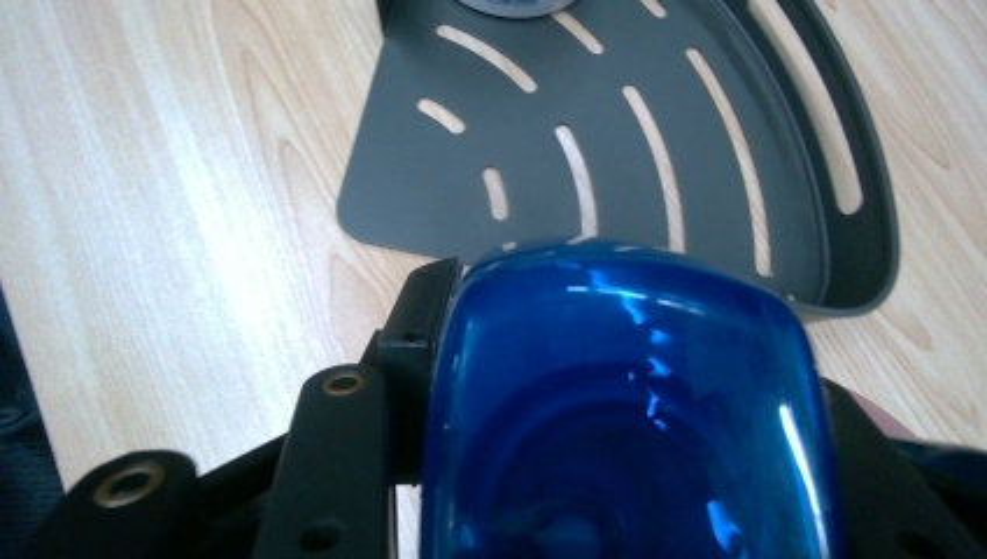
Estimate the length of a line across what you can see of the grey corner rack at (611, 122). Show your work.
Real size ≈ 22.0 cm
Opposite edges: (370, 89), (885, 169)
Apparent size = sqrt((885 - 370)^2 + (169 - 89)^2) = 521 px
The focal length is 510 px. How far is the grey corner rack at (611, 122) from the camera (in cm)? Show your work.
Distance = focal length * real size / apparent size = 510 * 22.0 / 521 = 21.5 cm
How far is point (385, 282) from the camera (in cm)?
21.6
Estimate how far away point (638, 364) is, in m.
0.066
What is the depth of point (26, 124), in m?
0.219
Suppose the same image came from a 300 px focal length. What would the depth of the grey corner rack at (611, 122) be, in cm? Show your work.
Distance = focal length * real size / apparent size = 300 * 22.0 / 521 = 12.7 cm
